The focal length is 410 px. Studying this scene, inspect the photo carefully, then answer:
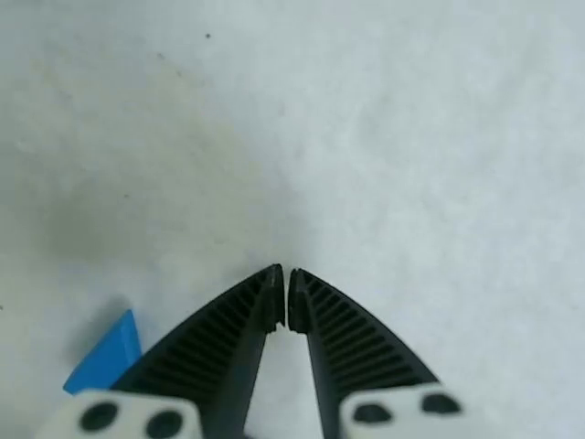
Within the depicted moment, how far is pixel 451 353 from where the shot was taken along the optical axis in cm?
13.0

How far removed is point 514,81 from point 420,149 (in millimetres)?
26

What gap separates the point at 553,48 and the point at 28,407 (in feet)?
0.652

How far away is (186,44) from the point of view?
10.0 cm

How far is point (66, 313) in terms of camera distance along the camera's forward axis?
132mm

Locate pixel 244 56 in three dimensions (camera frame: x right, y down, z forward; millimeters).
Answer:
(-14, -40, 101)

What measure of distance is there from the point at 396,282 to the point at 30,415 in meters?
0.141

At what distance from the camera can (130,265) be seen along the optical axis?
124 mm

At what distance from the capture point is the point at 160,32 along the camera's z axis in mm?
100

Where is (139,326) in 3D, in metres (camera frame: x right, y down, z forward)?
(-0.052, 0.034, 0.132)

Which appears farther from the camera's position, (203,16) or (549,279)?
(549,279)

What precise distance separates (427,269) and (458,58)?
0.057 m

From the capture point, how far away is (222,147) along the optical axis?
10.9cm

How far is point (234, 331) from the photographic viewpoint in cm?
9.7

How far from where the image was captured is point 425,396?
74 mm

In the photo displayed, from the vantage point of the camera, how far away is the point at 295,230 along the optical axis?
0.384 ft

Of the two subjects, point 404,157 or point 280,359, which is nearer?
point 404,157

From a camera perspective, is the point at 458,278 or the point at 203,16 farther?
the point at 458,278

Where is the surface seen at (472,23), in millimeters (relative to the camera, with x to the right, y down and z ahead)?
(39, -45, 96)

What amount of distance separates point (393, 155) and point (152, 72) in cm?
6.5

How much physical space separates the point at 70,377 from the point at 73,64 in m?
0.093
